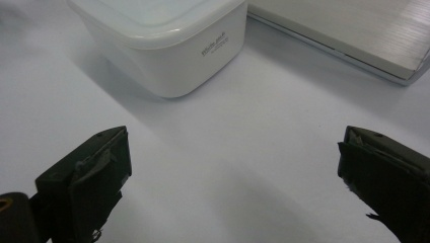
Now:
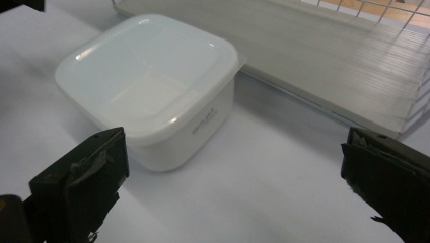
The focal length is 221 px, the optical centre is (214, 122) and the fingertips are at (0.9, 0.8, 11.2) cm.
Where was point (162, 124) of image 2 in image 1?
[167, 30]
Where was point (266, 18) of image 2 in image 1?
out of view
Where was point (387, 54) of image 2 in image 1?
[409, 3]
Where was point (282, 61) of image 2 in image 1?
[295, 5]
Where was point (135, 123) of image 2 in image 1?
[139, 27]
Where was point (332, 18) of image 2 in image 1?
out of view
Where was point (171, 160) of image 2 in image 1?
[177, 86]
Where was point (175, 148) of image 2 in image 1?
[183, 67]
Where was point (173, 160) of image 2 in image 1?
[180, 86]
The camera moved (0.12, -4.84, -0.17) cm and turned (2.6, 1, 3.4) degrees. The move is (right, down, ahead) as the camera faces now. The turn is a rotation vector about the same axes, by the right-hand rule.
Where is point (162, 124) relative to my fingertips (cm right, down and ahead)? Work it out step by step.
Same point in image 1: (167, 30)
Lens distortion: small
Corrected for the turn = (167, 30) rotated by (-2.6, -1, -3.4) degrees = (159, 44)
Disparity in y = 44 - 124 = -80 px
Pixels from centre = 44 - 122 = -78 px
Depth = (focal length * move down - pixels from centre * move ahead) / disparity = (221 * (-4.84) - (-78) * (-0.17)) / (-80) = (-1069.64 - 13.26) / (-80) = -1082.9 / (-80) = 13.5 cm
Right of the camera = (x - centre x) * depth / focal length = (162 - 214) * 13.5 / 221 = -3.2 cm
Down from the camera = (y - centre y) * depth / focal length = (124 - 122) * 13.5 / 221 = 0.1 cm
From the fingertips = (right, down, depth) - fingertips = (-3.2, 0.1, 13.5) - (0.9, 0.8, 11.2) = (-4.1, -0.7, 2.3) cm
Would the fingertips close on that exact spot? no
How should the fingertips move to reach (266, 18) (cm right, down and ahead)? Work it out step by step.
Same point in image 1: out of view, so can't triangulate
Depth ~ 28.1 cm
Right of the camera = (x - centre x) * depth / focal length = (266 - 214) * 28.1 / 221 = 6.6 cm
Down from the camera = (y - centre y) * depth / focal length = (18 - 122) * 28.1 / 221 = -13.2 cm
From the fingertips = (right, down, depth) - fingertips = (6.6, -13.2, 28.1) - (0.9, 0.8, 11.2) = (5.7, -14.0, 16.9) cm
Would the fingertips close on that exact spot? no
